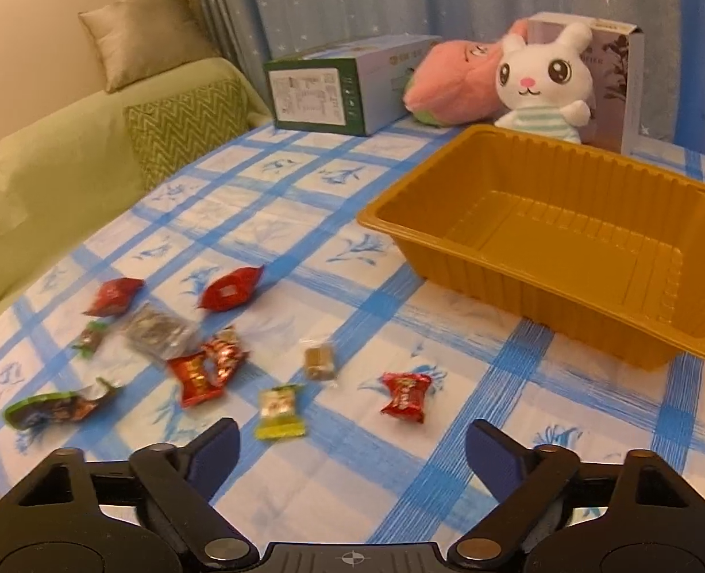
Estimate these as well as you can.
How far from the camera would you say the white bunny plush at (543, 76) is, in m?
Around 0.400 meters.
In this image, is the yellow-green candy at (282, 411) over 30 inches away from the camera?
no
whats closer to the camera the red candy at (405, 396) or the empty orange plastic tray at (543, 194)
The nearer one is the red candy.
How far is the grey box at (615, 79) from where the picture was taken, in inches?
15.7 inches from the camera.
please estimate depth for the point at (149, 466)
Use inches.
3.0 inches from the camera.
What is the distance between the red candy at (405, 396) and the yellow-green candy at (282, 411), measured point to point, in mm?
About 80 millimeters, straight-line.
